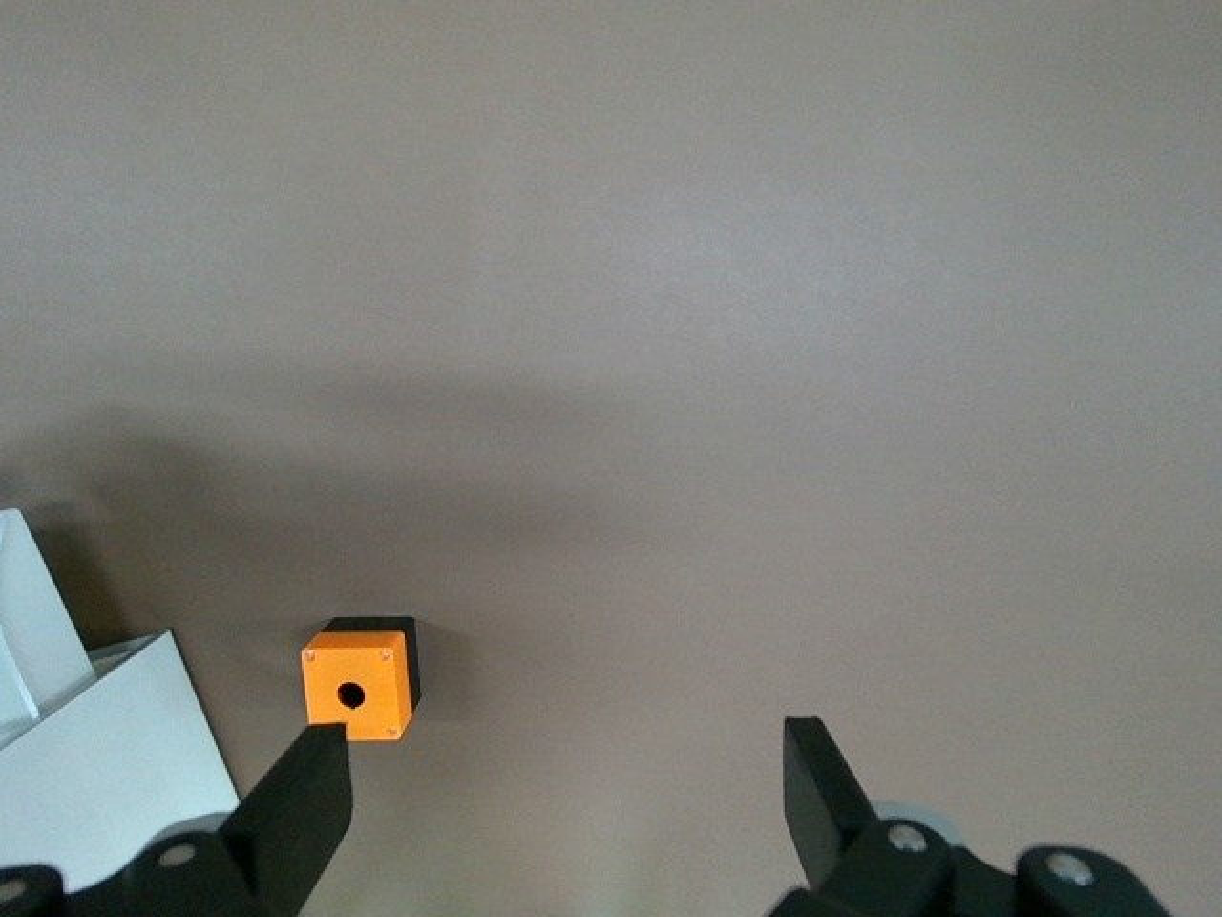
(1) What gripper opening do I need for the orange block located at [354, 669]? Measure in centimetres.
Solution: It's about 8.0 centimetres across.
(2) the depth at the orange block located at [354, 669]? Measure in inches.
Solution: Approximately 22.2 inches.
